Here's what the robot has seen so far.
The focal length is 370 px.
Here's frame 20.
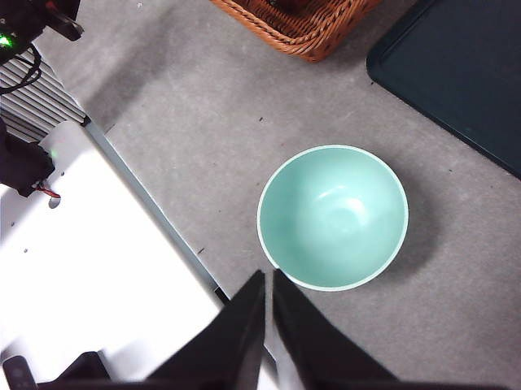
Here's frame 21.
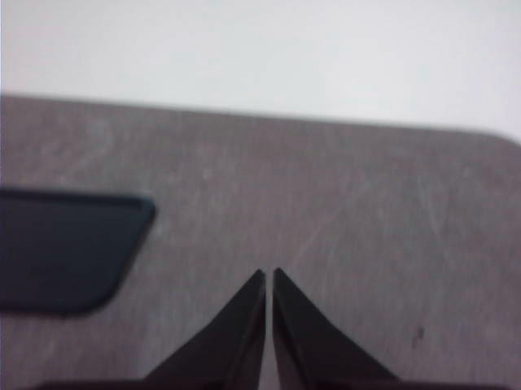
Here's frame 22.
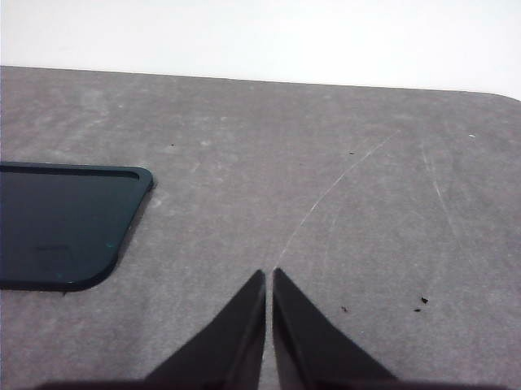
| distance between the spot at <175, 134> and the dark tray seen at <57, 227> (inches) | 8 |
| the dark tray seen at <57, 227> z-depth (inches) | 12 |
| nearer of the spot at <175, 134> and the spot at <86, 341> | spot at <86, 341> |
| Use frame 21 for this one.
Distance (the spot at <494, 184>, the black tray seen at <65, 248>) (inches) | 21 |
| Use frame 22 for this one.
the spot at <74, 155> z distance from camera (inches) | 16 |
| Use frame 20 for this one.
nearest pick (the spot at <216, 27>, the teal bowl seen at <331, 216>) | teal bowl seen at <331, 216> |
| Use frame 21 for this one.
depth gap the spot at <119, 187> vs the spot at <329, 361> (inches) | 14 |
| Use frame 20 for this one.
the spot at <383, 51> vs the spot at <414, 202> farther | spot at <383, 51> |
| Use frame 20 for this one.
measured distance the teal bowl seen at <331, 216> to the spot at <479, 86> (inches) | 7 |
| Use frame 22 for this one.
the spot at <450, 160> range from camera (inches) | 18 |
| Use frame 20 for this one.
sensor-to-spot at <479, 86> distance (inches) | 13 |
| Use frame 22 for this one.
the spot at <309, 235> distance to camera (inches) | 13 |
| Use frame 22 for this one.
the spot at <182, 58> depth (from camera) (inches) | 26 |
